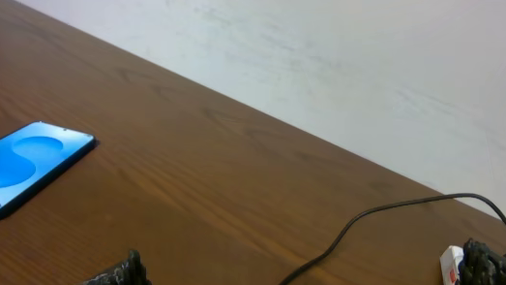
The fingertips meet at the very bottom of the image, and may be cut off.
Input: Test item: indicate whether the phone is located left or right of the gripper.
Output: left
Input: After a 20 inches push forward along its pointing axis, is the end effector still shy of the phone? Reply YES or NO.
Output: NO.
